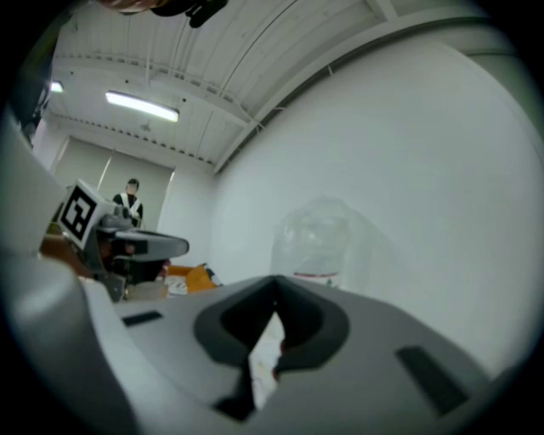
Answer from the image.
| the spot at pixel 194,166 depth (from camera) | 9.0 ft. |
| the spot at pixel 195,232 depth (from camera) | 8.5 ft. |
| the spot at pixel 348,159 depth (from camera) | 1.8 ft. |
| the spot at pixel 173,261 depth (from camera) | 7.3 ft. |
| the spot at pixel 195,194 depth (from camera) | 8.9 ft. |
| the spot at pixel 269,272 depth (from camera) | 2.7 ft. |
| the spot at pixel 215,261 observed depth | 5.8 ft. |
